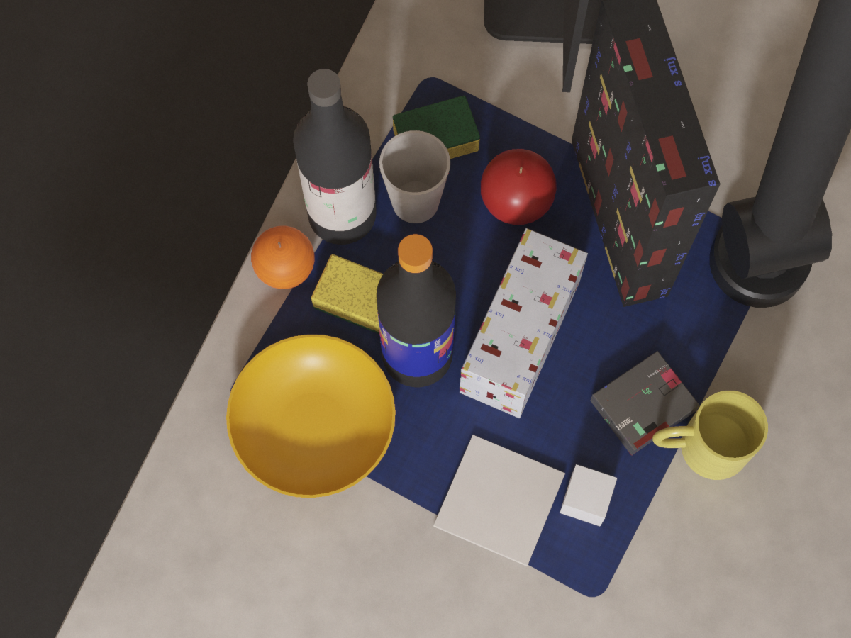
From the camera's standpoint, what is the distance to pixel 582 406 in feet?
5.029

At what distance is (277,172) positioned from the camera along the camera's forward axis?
7.916 ft

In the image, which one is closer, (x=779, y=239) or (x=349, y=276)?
(x=779, y=239)

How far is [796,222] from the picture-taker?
1422 mm

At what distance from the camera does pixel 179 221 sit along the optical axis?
2.384 metres

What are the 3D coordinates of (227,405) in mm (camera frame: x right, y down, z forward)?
(-203, 89, 1488)

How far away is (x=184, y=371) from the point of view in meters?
2.300

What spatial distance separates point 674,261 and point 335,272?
1.177ft

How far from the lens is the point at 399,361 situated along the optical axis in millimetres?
1464

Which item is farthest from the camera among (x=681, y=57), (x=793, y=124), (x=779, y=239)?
(x=681, y=57)

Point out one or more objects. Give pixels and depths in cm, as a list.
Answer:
- box (522, 322): 147.0 cm
- bottle (416, 315): 134.6 cm

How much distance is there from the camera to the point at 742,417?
149.7cm

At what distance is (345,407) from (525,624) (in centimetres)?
29.2

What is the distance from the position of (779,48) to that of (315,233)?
579 mm

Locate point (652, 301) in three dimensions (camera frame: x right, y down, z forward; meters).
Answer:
(0.247, -0.019, 1.571)

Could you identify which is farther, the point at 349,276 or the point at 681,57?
the point at 681,57

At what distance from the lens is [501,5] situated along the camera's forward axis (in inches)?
66.15

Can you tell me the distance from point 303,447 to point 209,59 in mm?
1154
